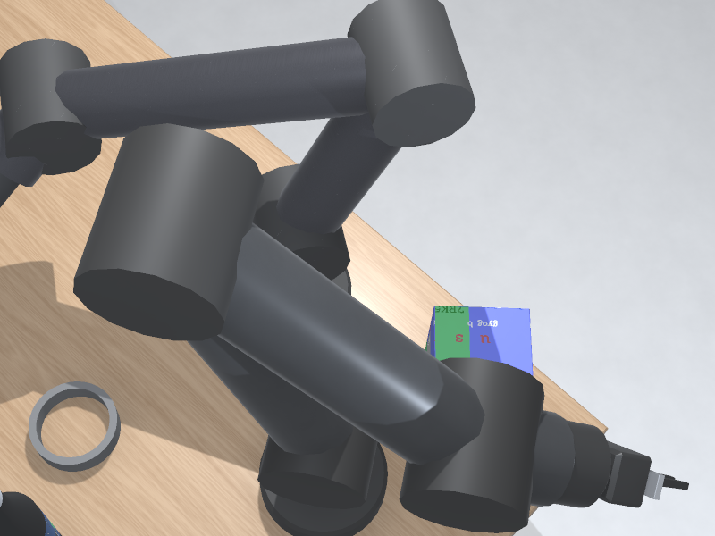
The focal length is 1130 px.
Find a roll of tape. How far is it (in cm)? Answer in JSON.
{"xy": [63, 395], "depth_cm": 120.6}
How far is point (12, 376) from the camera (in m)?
1.227
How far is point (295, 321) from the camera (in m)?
0.764
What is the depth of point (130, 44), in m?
1.439
